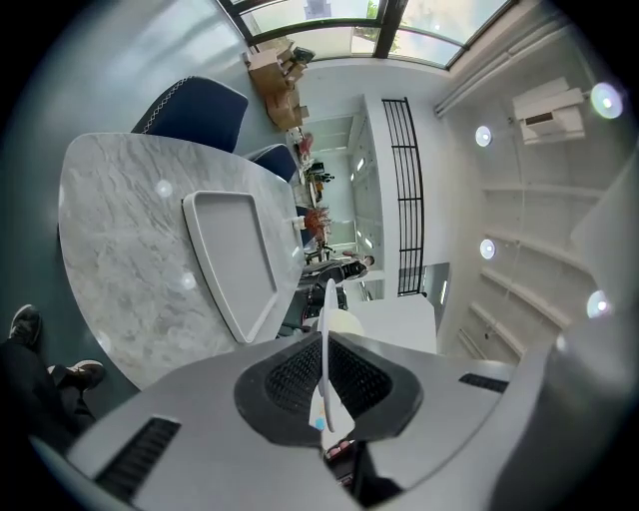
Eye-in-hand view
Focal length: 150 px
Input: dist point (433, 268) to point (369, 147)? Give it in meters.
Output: about 4.51 m
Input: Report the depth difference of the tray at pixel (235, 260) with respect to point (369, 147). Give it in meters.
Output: about -3.37 m
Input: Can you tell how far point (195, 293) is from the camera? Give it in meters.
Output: about 0.24 m
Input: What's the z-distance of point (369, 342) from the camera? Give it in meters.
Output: about 0.08 m
